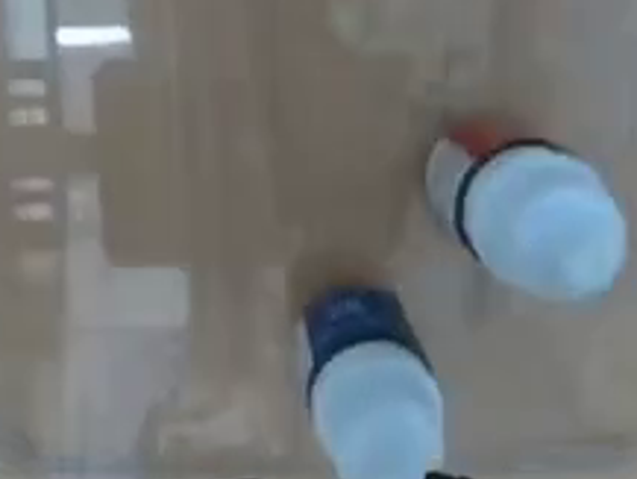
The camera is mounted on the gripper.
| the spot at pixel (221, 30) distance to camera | 14.3 cm |
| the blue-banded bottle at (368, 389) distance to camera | 12.3 cm |
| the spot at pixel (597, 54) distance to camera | 15.0 cm |
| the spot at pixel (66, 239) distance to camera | 15.0 cm |
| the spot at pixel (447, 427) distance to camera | 16.7 cm |
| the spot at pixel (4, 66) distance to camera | 14.1 cm |
